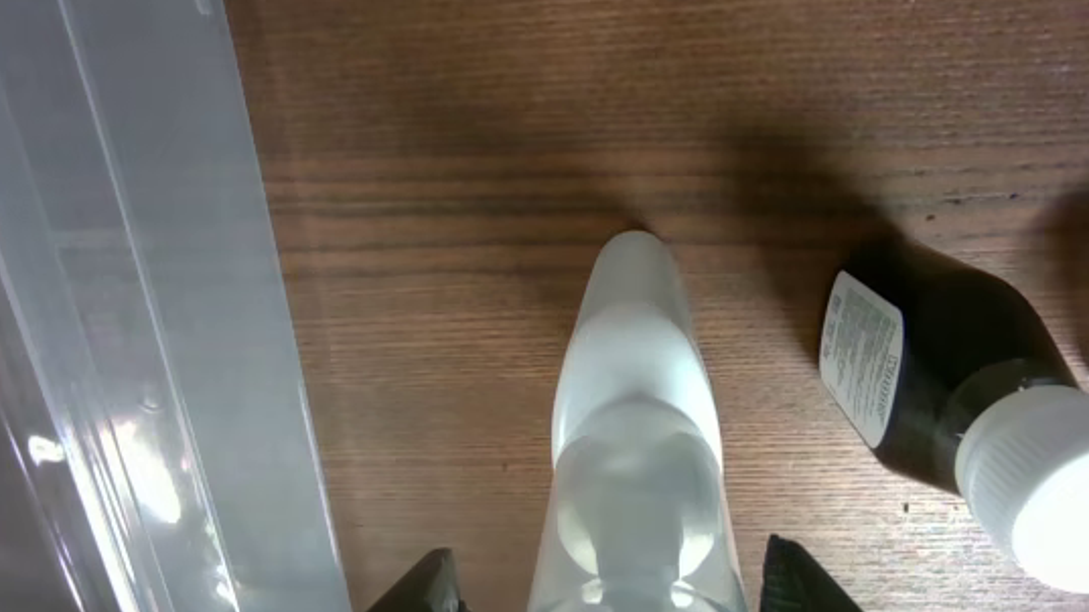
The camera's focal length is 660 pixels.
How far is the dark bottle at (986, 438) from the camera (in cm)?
12.4
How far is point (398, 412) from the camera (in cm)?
23.0
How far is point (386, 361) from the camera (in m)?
0.224
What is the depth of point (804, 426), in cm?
22.1
